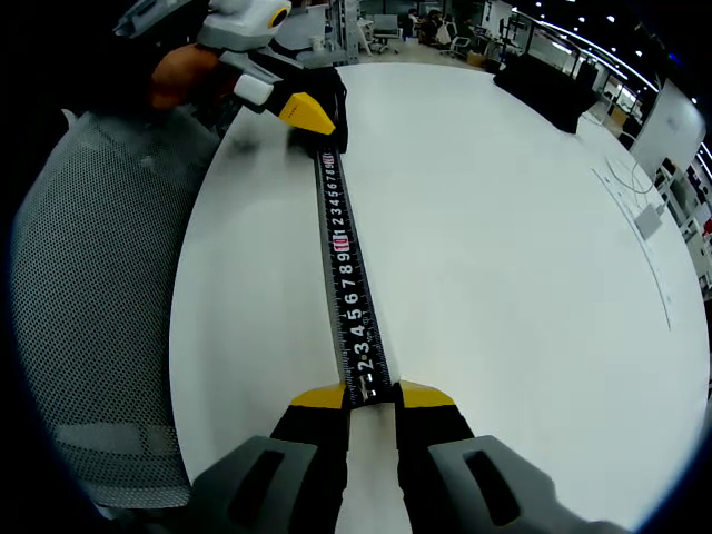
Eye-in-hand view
What's the depth to the point at [468, 244], in inches?
7 in
Given the point at [215, 263] and the point at [235, 135], return the one closer to the camera.
the point at [215, 263]
what is distance of the case at [323, 106] to the camera
(in inches)
7 in
Please tell me the depth of the point at [422, 355] as seen from the camera. (in inches)
5 in
Say the depth of the point at [501, 117]. (in inches)
11 in
If I'm looking through this camera, how far away is the point at [405, 167], in inches?
8 in
